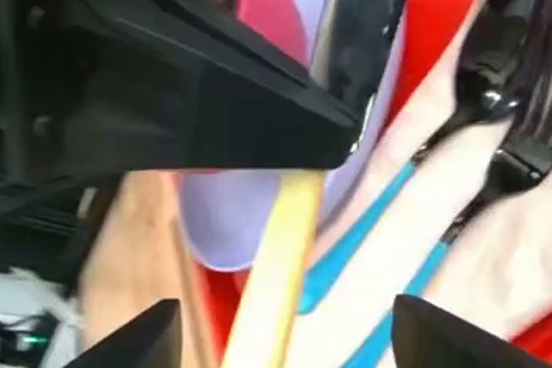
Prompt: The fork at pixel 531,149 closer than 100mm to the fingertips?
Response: No

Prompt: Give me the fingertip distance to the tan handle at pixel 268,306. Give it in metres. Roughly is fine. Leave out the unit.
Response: 0.01

